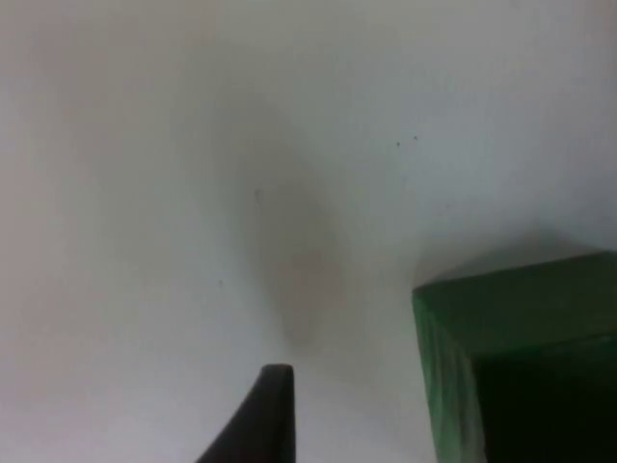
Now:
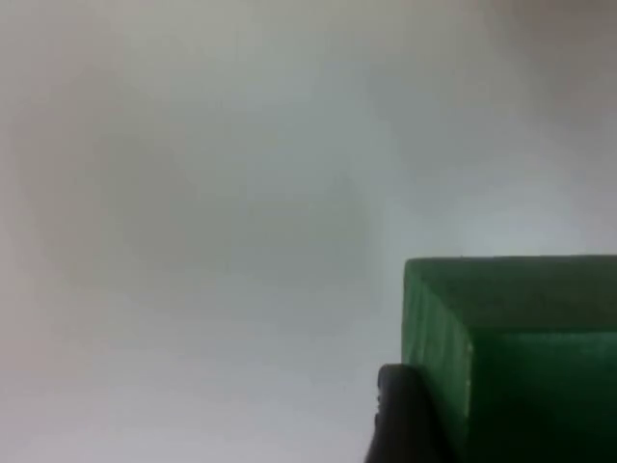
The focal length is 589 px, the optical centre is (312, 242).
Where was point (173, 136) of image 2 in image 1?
[124, 62]
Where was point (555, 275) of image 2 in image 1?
on the gripper
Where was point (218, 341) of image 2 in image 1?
[209, 398]
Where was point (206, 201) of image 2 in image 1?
[185, 174]
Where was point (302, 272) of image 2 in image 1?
[344, 290]
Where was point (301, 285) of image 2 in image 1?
[342, 312]
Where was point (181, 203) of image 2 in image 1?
[143, 177]
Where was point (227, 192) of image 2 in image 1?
[219, 159]
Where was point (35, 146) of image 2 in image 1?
out of view
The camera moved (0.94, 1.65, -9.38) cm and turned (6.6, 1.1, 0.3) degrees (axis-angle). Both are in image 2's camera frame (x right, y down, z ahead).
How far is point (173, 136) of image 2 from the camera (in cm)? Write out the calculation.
Match in image 1: (124, 62)
Lens distortion: small
With the camera's turn undone = (124, 62) rotated by (-6.6, -1.1, -0.3) degrees = (116, 134)
Shift in x = 116 - 173 = -57 px
Pixels from centre = 116 - 312 = -196 px
Depth = (focal length · move right - pixels from centre · move ahead) / shift = (589 · 0.94 - (-196) · (-9.38)) / (-57) = (553.66 - 1838.48) / (-57) = -1284.82 / (-57) = 22.5 cm
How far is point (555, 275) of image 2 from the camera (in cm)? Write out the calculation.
Match in image 1: it moves with the camera, so can't triangulate
Estimated depth ≈ 11.2 cm
